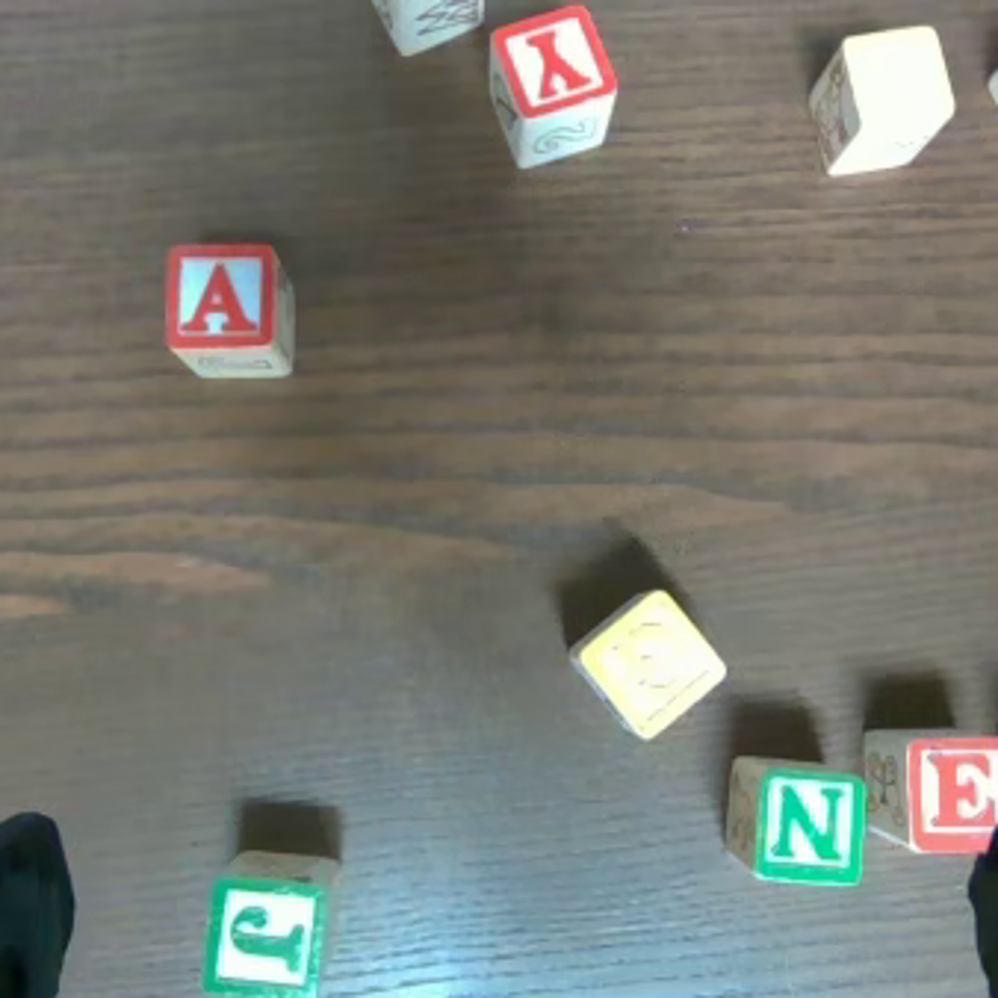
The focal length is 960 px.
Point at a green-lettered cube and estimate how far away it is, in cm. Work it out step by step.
Pixel: (792, 810)
Endpoints: (726, 816), (865, 827)
Size in pixels = sqrt((865 - 726)**2 + (827 - 816)**2) = 139 px
Real size ~ 3.7 cm
Distance from the camera = focal length * real size / size in pixels = 960 * 3.7 / 139 = 25.6 cm
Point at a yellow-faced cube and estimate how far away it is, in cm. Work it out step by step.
Pixel: (648, 662)
Endpoints: (613, 618), (687, 710)
Size in pixels = sqrt((687 - 613)**2 + (710 - 618)**2) = 118 px
Real size ~ 3.2 cm
Distance from the camera = focal length * real size / size in pixels = 960 * 3.2 / 118 = 26.0 cm
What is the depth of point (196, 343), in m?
0.263
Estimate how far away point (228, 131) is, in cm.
30.2
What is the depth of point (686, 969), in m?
0.282
